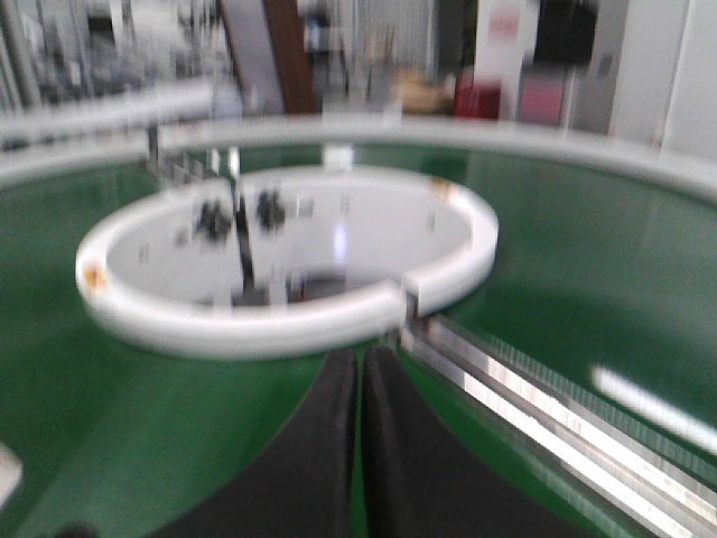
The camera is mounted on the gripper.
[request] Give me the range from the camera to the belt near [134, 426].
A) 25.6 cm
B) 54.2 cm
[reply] B
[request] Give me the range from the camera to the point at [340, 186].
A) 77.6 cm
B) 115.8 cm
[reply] B
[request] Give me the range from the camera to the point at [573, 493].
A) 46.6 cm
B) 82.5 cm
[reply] A
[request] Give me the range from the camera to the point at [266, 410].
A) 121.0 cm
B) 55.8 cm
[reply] B
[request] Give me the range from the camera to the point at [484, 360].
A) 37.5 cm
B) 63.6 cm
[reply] B
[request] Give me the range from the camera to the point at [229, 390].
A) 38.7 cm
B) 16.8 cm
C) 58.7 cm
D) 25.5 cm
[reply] C
